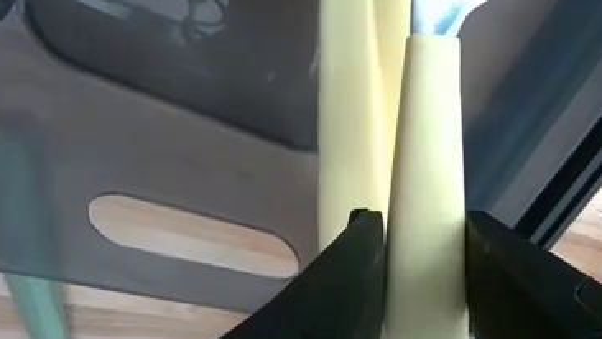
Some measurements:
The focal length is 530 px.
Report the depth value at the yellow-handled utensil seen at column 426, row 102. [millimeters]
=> 98 mm
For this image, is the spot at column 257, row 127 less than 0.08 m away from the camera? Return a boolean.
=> false
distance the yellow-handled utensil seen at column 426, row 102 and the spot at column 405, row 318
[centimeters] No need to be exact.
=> 4 cm
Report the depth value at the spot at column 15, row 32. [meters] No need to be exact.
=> 0.17 m
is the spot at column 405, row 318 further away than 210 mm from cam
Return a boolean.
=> false
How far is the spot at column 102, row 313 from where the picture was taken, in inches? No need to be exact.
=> 9 in
